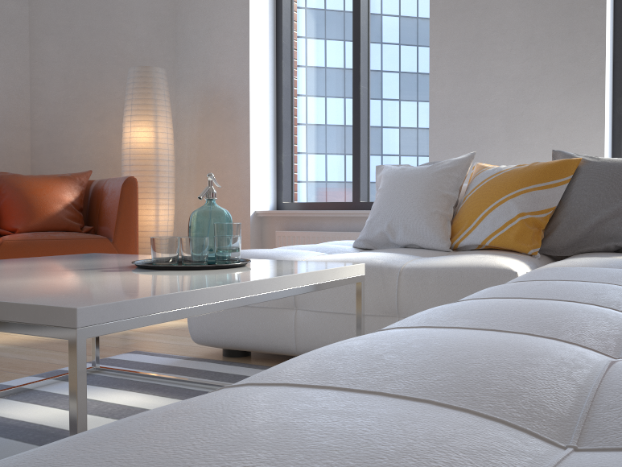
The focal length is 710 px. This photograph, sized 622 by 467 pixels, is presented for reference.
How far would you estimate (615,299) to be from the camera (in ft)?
4.66

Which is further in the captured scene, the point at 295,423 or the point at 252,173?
the point at 252,173

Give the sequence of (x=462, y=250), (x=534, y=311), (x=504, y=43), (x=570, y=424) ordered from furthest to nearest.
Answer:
(x=504, y=43), (x=462, y=250), (x=534, y=311), (x=570, y=424)

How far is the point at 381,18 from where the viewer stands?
4.94 metres

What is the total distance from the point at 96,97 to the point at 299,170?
153 centimetres

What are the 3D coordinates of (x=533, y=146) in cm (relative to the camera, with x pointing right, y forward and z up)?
(125, 400, 49)

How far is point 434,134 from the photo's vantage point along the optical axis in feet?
14.1

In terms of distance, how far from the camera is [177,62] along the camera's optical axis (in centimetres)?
523

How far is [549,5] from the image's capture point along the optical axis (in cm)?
394

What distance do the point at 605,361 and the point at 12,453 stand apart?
1.44m

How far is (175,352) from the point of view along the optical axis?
304 cm

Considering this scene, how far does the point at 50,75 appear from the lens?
197 inches

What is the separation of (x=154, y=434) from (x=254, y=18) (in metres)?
4.73

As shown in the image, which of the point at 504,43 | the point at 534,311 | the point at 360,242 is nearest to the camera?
the point at 534,311

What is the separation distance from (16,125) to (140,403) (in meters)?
3.32

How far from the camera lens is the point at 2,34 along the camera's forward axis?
4780 millimetres

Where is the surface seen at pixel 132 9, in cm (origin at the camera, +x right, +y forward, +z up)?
(-128, 514, 160)

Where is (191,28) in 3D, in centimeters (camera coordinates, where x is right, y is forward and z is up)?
(-86, 515, 147)

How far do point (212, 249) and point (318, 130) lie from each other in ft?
10.8

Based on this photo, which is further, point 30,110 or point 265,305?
point 30,110

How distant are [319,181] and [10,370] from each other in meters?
2.91

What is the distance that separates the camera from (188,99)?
17.0ft

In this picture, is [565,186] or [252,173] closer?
[565,186]
